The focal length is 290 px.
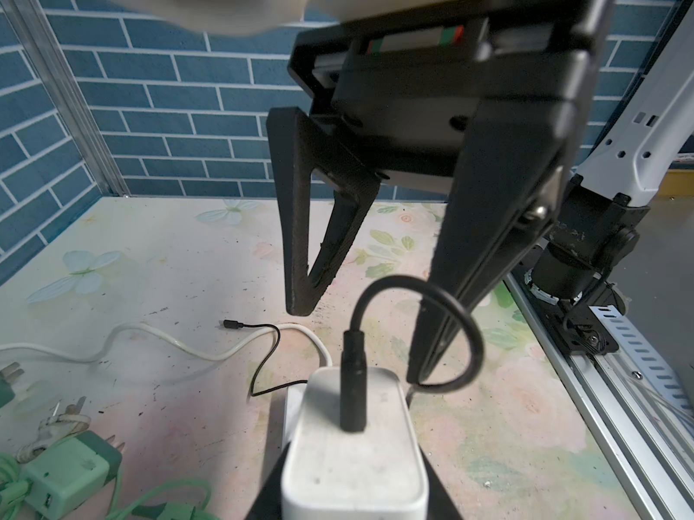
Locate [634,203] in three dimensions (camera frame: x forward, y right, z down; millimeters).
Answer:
(299, 292, -53)

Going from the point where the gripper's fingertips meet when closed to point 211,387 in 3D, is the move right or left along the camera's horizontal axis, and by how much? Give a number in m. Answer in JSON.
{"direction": "left", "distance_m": 0.142}

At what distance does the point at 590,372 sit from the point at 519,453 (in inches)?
5.74

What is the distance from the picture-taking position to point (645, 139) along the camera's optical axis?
0.925 feet

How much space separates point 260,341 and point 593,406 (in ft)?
1.250

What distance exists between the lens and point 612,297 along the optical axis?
42.0 cm

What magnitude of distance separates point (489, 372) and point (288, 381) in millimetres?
227

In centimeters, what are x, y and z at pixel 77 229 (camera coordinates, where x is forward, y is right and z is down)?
(50.3, -45.6, -4.6)

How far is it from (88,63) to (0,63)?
0.342 feet

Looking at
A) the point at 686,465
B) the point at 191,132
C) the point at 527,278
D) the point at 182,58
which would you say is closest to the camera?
the point at 686,465

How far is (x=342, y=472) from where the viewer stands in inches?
2.41

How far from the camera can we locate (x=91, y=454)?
0.221 metres

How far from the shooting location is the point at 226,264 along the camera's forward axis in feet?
1.466

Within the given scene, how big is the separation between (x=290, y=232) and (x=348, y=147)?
0.046 meters

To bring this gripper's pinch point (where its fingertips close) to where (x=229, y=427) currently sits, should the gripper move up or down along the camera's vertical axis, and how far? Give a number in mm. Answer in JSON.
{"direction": "down", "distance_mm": 93}

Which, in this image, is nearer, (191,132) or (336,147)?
(336,147)

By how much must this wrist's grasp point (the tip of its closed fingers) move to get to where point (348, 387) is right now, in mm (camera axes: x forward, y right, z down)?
(-15, 0, -27)

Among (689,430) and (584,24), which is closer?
(584,24)

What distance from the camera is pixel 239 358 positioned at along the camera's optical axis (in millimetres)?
327

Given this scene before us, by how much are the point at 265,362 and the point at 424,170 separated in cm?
27.2

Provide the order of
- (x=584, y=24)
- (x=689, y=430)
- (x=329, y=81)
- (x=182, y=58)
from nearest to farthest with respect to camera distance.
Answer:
(x=584, y=24), (x=329, y=81), (x=689, y=430), (x=182, y=58)

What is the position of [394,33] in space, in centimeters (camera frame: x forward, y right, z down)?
(9.7, 1.5, -6.6)

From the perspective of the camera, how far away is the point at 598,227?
1.042 ft

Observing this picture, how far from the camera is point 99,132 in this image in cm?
58.0

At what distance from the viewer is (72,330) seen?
0.348 metres

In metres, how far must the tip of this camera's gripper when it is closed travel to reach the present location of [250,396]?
0.238

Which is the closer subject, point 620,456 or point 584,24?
point 584,24
